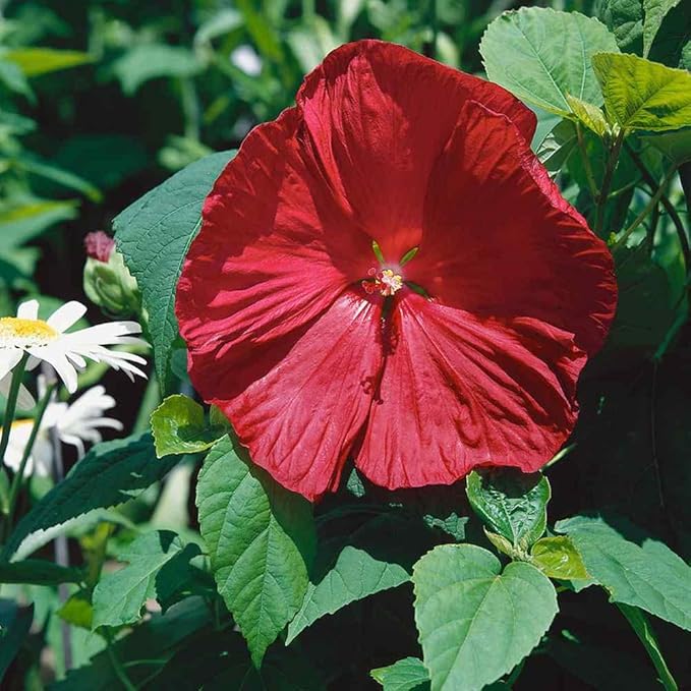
### will need to grip the red hibiscus flower at (x=393, y=281), how wide is it
Answer in centimetres. Roughly is fine. Leave out the unit.
22

### What's the z-distance of the red hibiscus flower at (x=393, y=281) from the camera in centimetres? Roughly is fine. Leave out the unit.
83

### Can you estimate how long the large red petal at (x=266, y=249) is in centimetres? Roughly is fine. Leave out the unit.
14

### Tell me the distance between the camera and the small green leaflet at (x=253, y=542). Answer in centimetres. Roughly is fine. Leave out the unit.
79

